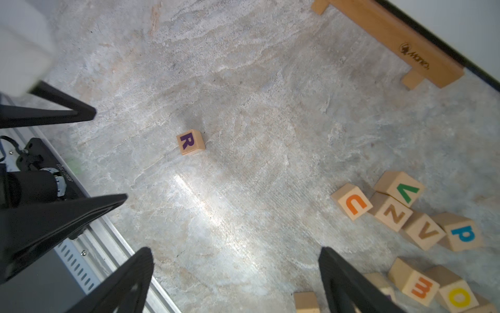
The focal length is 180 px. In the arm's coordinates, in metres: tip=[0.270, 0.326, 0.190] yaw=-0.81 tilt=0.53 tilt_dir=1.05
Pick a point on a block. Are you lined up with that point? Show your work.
Block: at (348, 197)
Where the gripper would land: (259, 197)
Offset right in the image ~ 0.113 m
Offset up in the image ~ 0.010 m
Image right, in the arm's axes = (cos(yaw), sin(yaw)) = (cos(-0.81), sin(-0.81)) = (0.689, -0.724)
Image up, in the arm's axes = (-sin(yaw), cos(yaw)) = (0.724, 0.689)
Move = offset right * image right + offset up * image up = 0.113 * (0.689, -0.724) + 0.010 * (0.724, 0.689) = (0.085, -0.075) m
New position = tip + move = (0.270, 0.326) + (0.085, -0.075) = (0.355, 0.251) m
Distance to move = sqrt(0.085**2 + (-0.075)**2) = 0.113 m
Lined up (within 0.02 m)? 0.113 >= 0.02, so no
